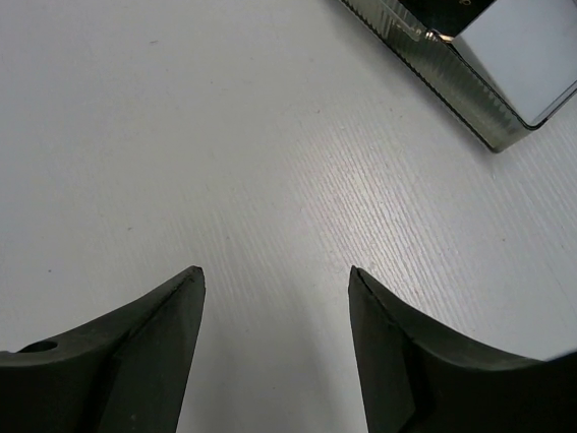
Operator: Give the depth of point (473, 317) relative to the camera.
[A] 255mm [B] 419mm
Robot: [A] 255mm
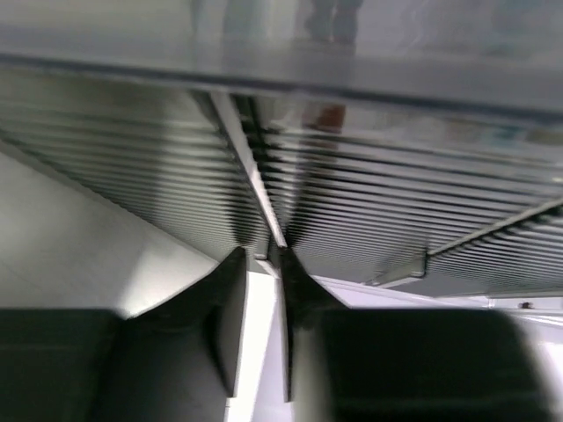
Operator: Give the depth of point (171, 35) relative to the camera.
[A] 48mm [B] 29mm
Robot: [A] 48mm
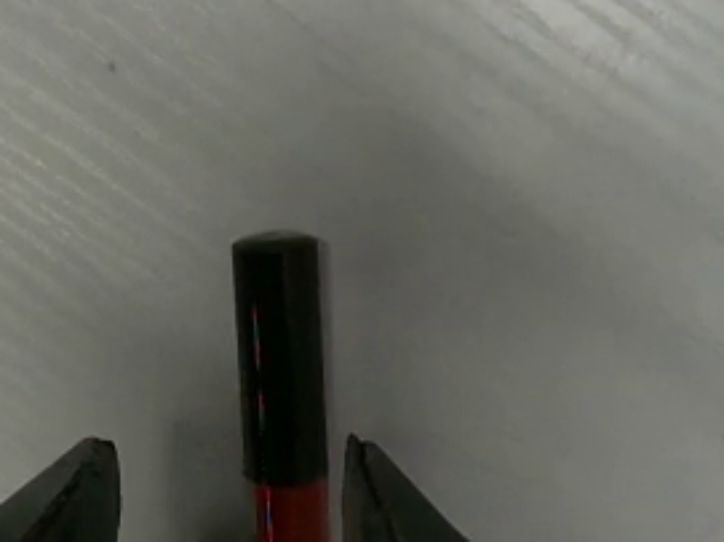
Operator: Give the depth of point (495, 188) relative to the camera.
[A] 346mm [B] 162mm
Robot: [B] 162mm
